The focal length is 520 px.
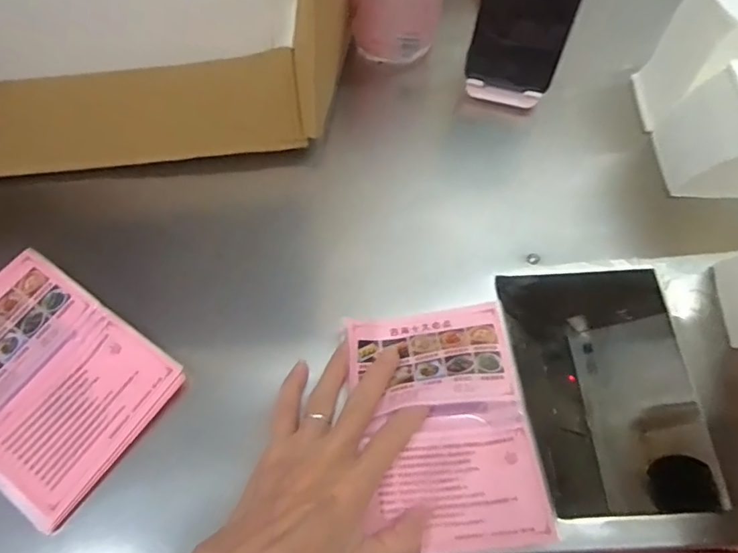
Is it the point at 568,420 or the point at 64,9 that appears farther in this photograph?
the point at 64,9

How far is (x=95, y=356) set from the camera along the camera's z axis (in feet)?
1.186

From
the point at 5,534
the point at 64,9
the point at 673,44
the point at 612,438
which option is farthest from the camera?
the point at 5,534

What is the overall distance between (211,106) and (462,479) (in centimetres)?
43.1

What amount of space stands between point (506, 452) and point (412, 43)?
0.363 meters

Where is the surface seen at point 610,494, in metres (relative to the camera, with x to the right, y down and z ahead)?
(0.227, 0.206, 0.501)

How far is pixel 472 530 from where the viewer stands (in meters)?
0.331

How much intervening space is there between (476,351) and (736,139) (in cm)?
21.9

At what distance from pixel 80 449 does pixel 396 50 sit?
1.395ft

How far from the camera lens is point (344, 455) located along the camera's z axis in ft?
1.062

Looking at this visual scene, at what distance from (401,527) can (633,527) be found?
6.07 inches

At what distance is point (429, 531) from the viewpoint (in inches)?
12.95

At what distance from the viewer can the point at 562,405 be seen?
0.499 m

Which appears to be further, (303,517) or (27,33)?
(27,33)

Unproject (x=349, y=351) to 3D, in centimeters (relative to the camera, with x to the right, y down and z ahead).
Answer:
(-1.4, 5.4, 37.2)

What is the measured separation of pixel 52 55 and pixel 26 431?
0.464 m

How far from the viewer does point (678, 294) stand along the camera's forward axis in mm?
413

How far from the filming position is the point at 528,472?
0.340 meters

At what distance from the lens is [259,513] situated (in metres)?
0.303

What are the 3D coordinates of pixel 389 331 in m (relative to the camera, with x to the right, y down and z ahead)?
(0.015, 0.042, 0.390)

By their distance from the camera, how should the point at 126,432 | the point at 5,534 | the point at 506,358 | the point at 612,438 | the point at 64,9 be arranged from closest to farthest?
the point at 126,432, the point at 506,358, the point at 612,438, the point at 64,9, the point at 5,534

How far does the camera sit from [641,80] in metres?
0.488
